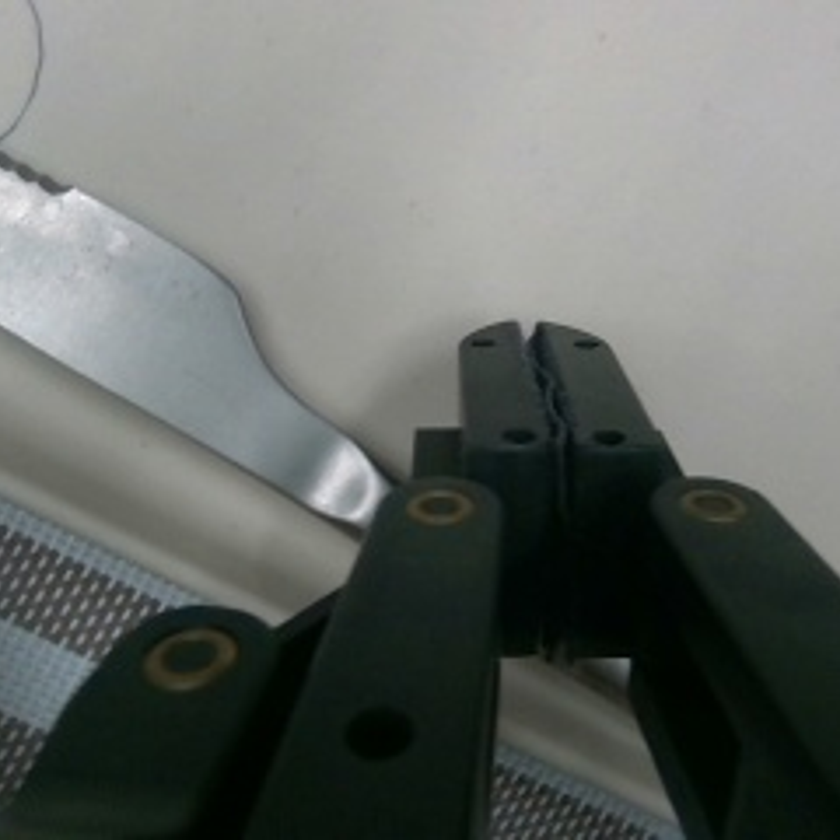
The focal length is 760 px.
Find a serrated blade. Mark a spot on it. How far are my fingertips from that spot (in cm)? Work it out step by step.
Where the fingertips would meet: pixel (509, 387), depth ≈ 10.8 cm
Serrated blade: pixel (36, 253), depth ≈ 10.2 cm
Forward = object depth − fingertip depth = 10.2 − 10.8 = -0.6 cm
Right of the fingertips ≈ -6.4 cm
Down from the fingertips ≈ -1.8 cm
Distance = √(forward² + right² + down²) = √((-0.6)² + (-6.4)² + (-1.8)²) = 6.7 cm
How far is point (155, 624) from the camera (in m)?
0.06
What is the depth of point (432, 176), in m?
0.11
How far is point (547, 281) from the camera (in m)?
0.11
